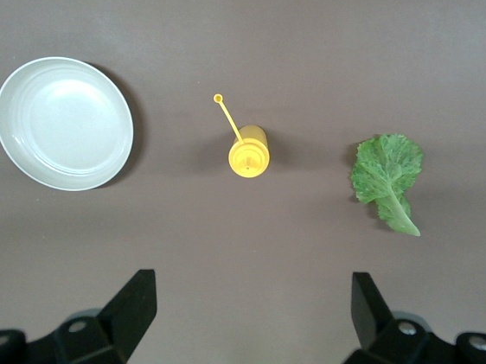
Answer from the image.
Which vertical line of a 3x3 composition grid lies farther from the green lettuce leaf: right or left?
Left.

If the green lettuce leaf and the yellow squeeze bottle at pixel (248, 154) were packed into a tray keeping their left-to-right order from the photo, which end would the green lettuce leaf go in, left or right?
Right.

